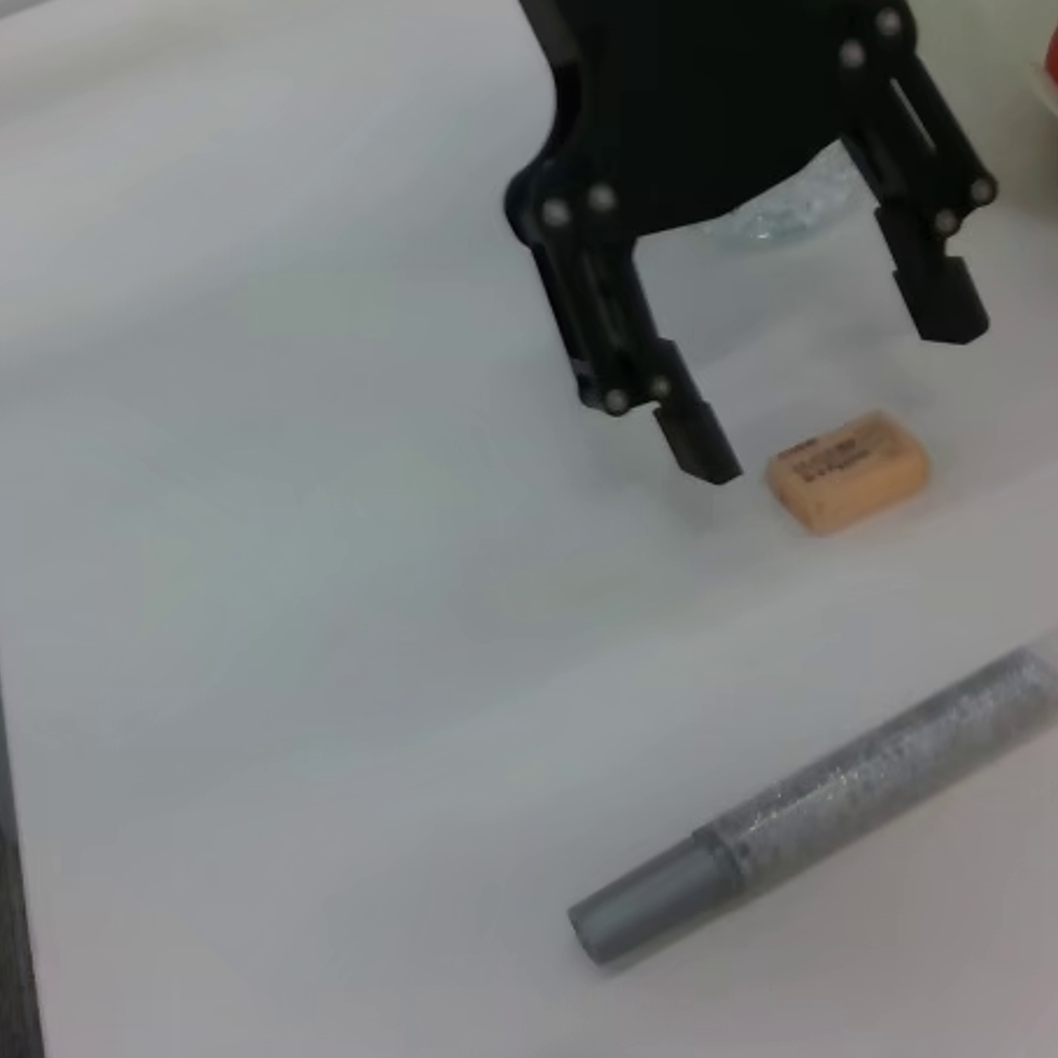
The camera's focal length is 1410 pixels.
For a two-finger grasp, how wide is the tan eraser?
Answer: Around 0.024 metres
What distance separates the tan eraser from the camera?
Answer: Around 0.344 metres
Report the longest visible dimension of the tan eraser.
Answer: Around 0.035 metres
